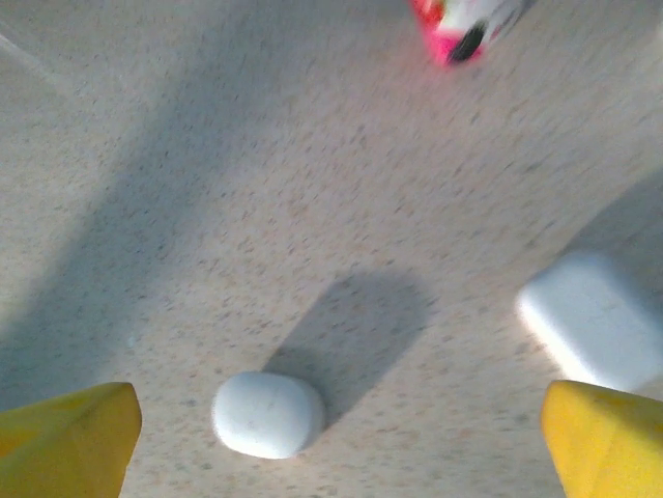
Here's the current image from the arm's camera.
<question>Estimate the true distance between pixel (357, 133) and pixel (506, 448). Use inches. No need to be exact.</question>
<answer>About 8in</answer>
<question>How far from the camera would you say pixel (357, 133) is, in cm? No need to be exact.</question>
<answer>About 27cm</answer>
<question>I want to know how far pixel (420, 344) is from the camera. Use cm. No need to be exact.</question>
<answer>About 21cm</answer>
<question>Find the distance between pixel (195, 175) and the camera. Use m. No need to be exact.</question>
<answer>About 0.31m</answer>
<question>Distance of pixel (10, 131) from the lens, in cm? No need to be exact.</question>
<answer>About 45cm</answer>
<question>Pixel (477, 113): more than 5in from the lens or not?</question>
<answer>Yes</answer>
